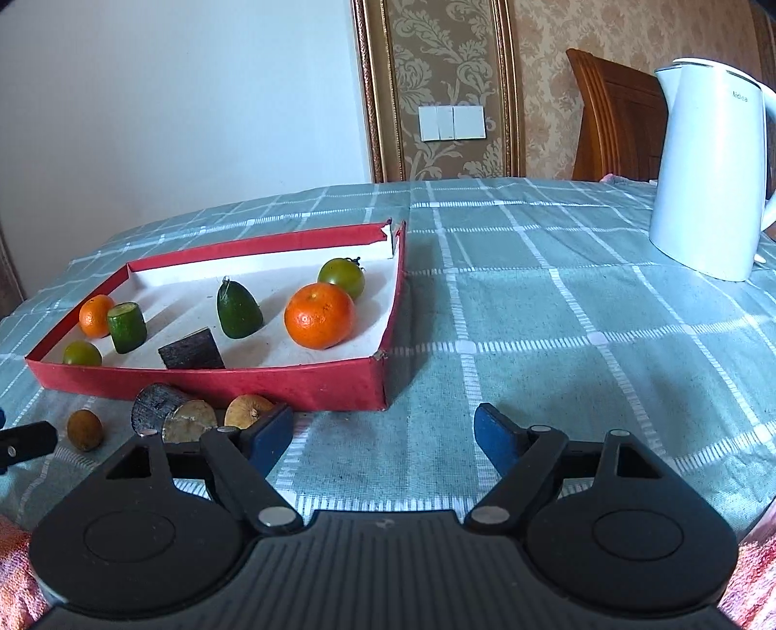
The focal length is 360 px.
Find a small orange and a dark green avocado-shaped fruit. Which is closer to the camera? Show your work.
Small orange: at (319, 316), depth ≈ 21.2 cm
Dark green avocado-shaped fruit: at (241, 318), depth ≈ 24.2 cm
Compare the depths: 21.2 < 24.2
Answer: small orange
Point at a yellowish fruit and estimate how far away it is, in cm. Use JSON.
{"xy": [246, 407], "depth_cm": 15.9}
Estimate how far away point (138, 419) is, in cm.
15.1
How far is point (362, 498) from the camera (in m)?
0.140
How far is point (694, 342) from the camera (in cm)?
19.0
